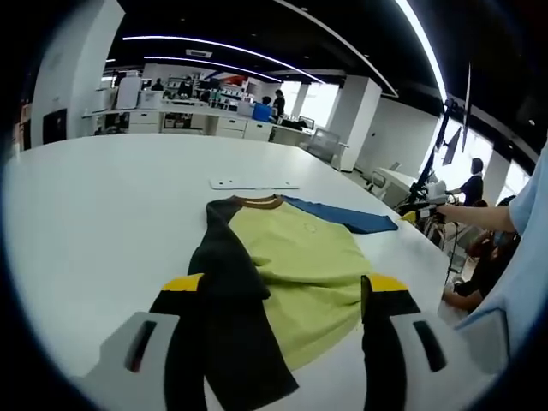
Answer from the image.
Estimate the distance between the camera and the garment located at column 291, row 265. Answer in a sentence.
The depth is 28.3 cm.
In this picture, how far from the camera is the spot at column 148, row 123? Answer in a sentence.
It's roughly 147.5 cm from the lens.
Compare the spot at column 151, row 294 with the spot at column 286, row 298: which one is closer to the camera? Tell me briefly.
Looks like the spot at column 151, row 294.
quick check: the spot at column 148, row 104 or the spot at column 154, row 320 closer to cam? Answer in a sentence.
Pretty sure it's the spot at column 154, row 320.
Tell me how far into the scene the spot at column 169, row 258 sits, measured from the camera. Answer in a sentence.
That's 22.6 cm.
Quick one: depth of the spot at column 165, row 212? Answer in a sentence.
The spot at column 165, row 212 sits about 30.5 cm away.
